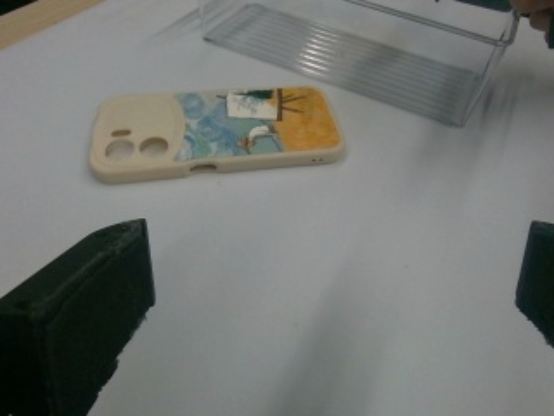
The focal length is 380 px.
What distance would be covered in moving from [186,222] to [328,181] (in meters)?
0.10

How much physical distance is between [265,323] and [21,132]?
22.0 cm

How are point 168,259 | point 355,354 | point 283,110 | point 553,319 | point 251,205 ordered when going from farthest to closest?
point 283,110
point 251,205
point 168,259
point 355,354
point 553,319

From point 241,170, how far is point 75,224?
10.5 cm

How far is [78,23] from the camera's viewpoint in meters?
0.37

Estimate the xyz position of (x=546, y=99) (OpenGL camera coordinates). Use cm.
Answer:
(24.5, 9.9, -32.5)

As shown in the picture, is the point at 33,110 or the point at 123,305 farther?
the point at 33,110

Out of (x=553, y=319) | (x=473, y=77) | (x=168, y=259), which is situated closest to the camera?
(x=553, y=319)

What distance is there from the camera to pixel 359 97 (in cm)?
31.3

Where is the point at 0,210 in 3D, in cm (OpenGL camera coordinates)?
(-16.2, -0.1, -23.1)

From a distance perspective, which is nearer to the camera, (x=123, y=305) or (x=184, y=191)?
(x=123, y=305)

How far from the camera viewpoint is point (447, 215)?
0.785 ft

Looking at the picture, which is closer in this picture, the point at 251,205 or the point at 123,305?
the point at 123,305

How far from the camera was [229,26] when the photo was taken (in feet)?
1.23

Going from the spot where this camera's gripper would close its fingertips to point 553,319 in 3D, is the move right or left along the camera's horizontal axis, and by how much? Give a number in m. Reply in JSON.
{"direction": "right", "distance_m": 0.041}

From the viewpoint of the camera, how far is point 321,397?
0.563 ft

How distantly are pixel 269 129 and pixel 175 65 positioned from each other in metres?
0.12

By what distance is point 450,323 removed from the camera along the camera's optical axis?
0.639 ft

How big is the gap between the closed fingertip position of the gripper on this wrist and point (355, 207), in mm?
133

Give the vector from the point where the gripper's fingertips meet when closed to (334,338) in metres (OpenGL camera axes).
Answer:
(0.012, -0.059, -0.076)

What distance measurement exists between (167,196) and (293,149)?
0.09m

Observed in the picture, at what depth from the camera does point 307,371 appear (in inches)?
7.03

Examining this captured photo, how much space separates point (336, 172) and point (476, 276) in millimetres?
110

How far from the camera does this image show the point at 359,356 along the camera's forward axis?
18.3cm

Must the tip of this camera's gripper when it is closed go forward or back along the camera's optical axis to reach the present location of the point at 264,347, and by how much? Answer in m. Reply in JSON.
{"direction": "forward", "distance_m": 0.073}

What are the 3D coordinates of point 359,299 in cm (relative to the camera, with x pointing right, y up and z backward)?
(4.5, -4.9, -20.2)

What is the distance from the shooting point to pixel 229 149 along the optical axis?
254mm
